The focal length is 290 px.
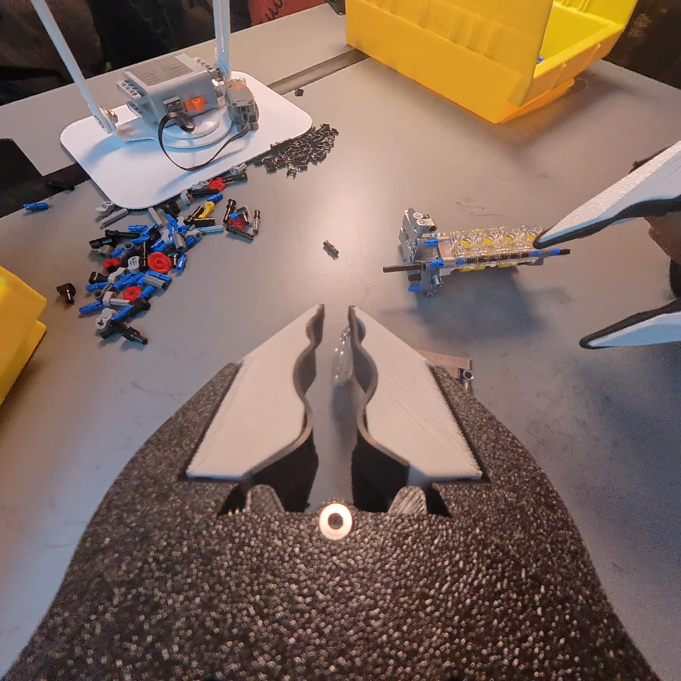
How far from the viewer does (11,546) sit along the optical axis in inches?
5.90

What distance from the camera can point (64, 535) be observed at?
153 millimetres

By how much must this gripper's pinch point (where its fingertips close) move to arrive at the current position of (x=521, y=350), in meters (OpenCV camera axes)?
(0.134, 0.022, 0.059)

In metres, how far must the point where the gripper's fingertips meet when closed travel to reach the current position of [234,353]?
0.093

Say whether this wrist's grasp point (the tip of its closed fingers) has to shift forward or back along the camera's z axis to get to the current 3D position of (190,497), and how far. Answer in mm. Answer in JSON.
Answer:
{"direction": "back", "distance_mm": 93}

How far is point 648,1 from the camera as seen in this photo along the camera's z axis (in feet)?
1.248

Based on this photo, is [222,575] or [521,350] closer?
[222,575]

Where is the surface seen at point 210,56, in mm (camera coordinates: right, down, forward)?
(-176, -383, 386)

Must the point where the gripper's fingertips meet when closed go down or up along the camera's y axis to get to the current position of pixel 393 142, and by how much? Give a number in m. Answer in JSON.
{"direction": "up", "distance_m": 0.206}

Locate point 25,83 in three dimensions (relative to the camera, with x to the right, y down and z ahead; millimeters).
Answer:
(-1614, -1316, 1463)

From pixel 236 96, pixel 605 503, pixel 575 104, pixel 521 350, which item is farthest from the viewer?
pixel 575 104

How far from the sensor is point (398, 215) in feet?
0.882

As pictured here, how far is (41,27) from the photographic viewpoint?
184.0 cm

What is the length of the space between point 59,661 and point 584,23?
2.114 feet

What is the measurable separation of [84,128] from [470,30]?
1.358 feet

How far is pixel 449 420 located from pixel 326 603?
5.0 centimetres

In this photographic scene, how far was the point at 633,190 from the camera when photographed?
0.133 metres

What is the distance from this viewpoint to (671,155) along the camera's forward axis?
0.128 metres

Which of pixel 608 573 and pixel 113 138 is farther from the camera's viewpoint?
pixel 113 138

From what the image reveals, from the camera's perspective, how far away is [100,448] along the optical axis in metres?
0.172

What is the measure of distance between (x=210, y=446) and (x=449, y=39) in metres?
0.459

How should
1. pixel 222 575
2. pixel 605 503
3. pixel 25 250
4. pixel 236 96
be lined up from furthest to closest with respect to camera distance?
1. pixel 236 96
2. pixel 25 250
3. pixel 605 503
4. pixel 222 575

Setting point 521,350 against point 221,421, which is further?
point 521,350

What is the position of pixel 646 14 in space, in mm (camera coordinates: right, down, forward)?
(417, -444, 389)

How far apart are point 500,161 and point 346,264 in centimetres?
22.2

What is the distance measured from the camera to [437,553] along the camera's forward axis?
0.158ft

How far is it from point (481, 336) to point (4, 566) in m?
0.310
